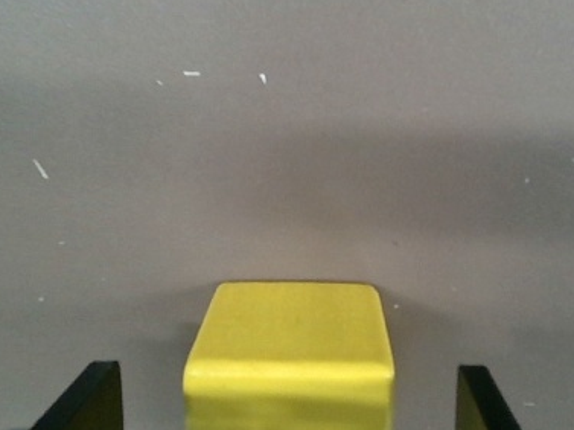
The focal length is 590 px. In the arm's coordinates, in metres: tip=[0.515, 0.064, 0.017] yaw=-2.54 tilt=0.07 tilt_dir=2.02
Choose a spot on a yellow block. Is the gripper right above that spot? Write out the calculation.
Yellow block: pixel (291, 366)
Where the gripper would land: (295, 381)
Offset right in the picture ≈ 0.001 m
Offset up in the picture ≈ 0.017 m
Picture right, in the arm's axes = (cos(yaw), sin(yaw)) = (cos(-2.54), sin(-2.54)) = (-0.824, -0.566)
Picture up, in the arm's axes = (-sin(yaw), cos(yaw)) = (0.566, -0.824)
Move = offset right × picture right + offset up × picture up = 0.001 × (-0.824, -0.566) + 0.017 × (0.566, -0.824) = (0.009, -0.015) m
New position = tip + move = (0.515, 0.064) + (0.009, -0.015) = (0.524, 0.049) m
Distance to move = √(0.009² + (-0.015)²) = 0.017 m
Lined up (within 0.02 m)? 0.017 < 0.02, so yes
